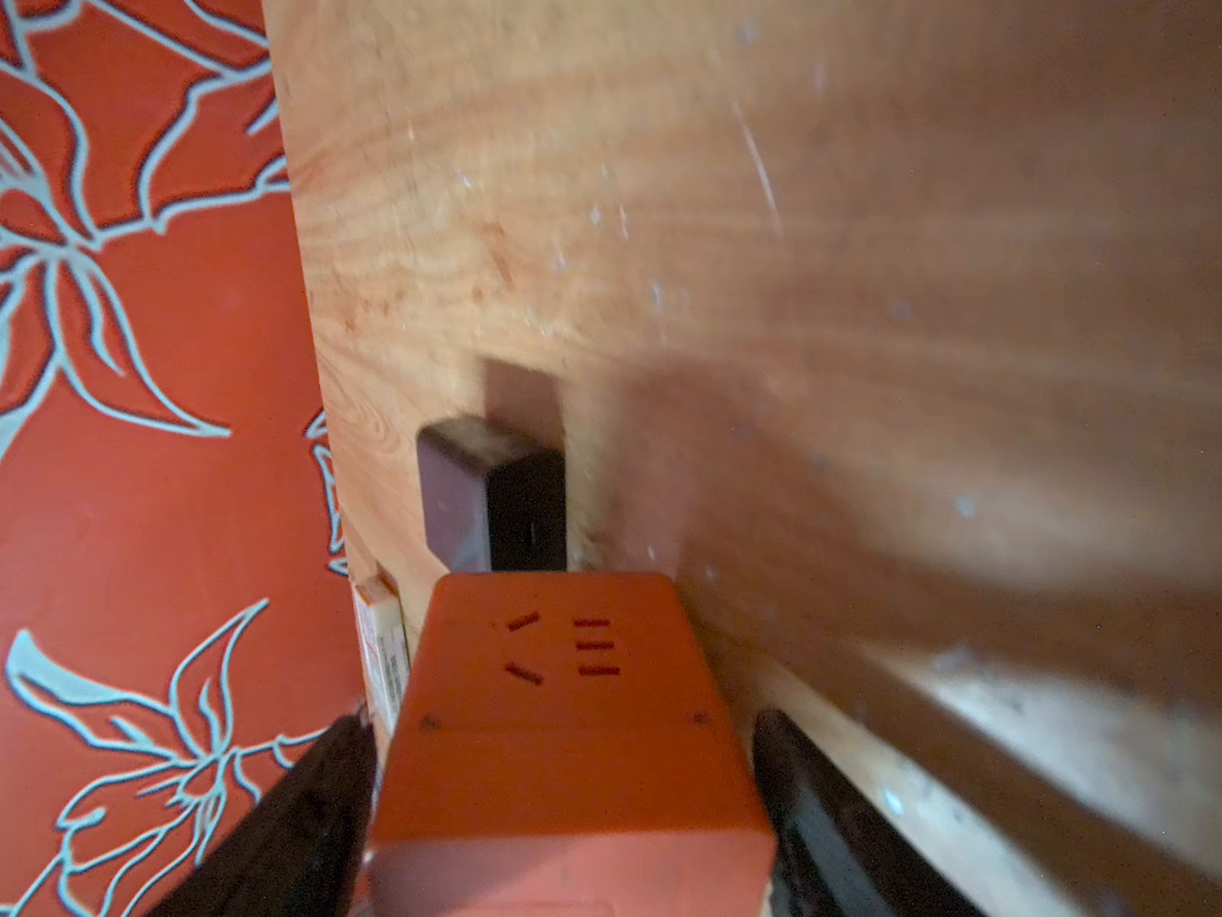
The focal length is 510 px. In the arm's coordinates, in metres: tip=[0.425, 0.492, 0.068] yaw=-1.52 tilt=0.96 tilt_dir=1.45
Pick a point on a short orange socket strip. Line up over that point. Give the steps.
Short orange socket strip: at (571, 794)
Where the gripper would land: (717, 648)
Offset right in the picture ≈ 0.017 m, after correcting for the viewing angle (in raw pixels, the point is left of the landing spot)
Offset up in the picture ≈ 0.012 m, after correcting for the viewing angle (in raw pixels, the point is below the landing spot)
Picture right, in the arm's axes = (cos(yaw), sin(yaw)) = (cos(-1.52), sin(-1.52)) = (0.051, -0.999)
Picture up, in the arm's axes = (-sin(yaw), cos(yaw)) = (0.999, 0.051)
Move = offset right · picture right + offset up · picture up = 0.017 · (0.051, -0.999) + 0.012 · (0.999, 0.051) = (0.013, -0.016) m
Goal = tip + move = (0.425, 0.492) + (0.013, -0.016) = (0.438, 0.476) m
Distance to move = √(0.013² + (-0.016)²) = 0.021 m
Lined up already (within 0.02 m)? 0.021 ≥ 0.02, so no
